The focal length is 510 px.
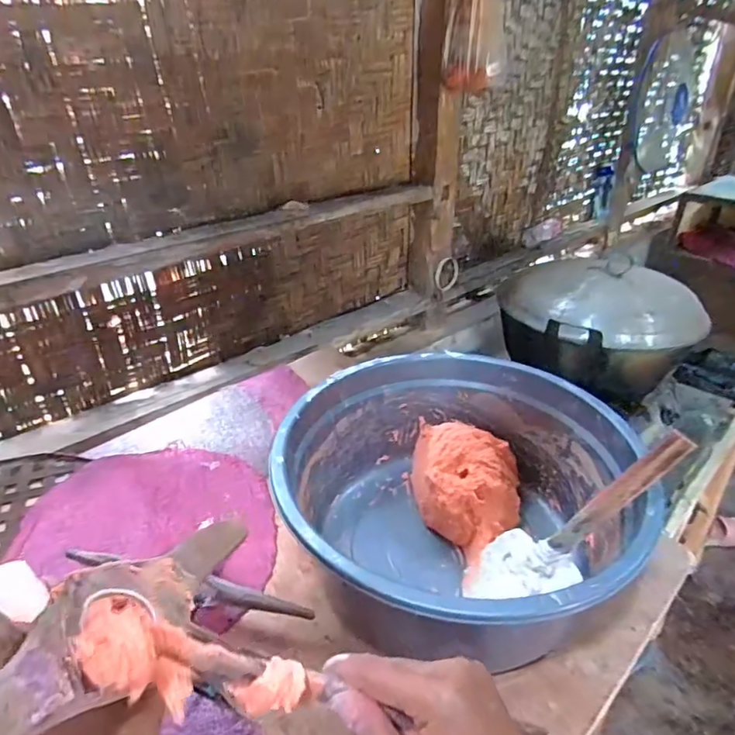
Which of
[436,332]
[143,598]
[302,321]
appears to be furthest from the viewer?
[436,332]

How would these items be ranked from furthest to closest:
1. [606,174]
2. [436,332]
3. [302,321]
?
[606,174] > [436,332] > [302,321]

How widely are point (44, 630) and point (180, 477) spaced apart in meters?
0.549

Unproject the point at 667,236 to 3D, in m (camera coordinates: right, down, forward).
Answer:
(1.209, -0.530, 2.060)

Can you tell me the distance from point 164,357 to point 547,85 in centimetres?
132.5

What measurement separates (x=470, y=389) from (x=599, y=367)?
431mm

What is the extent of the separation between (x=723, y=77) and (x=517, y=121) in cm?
121.0

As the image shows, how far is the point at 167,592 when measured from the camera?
28.5 centimetres

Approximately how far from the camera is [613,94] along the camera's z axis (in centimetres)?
181.3

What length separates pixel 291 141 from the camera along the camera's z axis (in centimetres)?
107.2

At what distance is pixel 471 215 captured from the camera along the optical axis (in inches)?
59.98

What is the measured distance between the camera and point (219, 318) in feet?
3.534

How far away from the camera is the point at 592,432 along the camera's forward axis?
2.089 feet

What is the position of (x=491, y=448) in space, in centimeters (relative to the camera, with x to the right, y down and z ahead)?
(17.2, 11.3, 71.1)

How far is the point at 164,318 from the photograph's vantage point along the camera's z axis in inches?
38.67

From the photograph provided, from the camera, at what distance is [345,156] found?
1.136 m

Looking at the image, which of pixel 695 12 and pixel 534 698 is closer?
pixel 534 698

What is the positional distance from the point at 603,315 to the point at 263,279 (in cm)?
73.5

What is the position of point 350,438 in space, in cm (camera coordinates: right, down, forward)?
(-2.5, 10.3, 74.1)

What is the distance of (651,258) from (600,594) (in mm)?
2059

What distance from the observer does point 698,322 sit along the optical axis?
110.0cm

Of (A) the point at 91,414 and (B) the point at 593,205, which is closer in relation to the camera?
(A) the point at 91,414

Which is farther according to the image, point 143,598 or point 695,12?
point 695,12
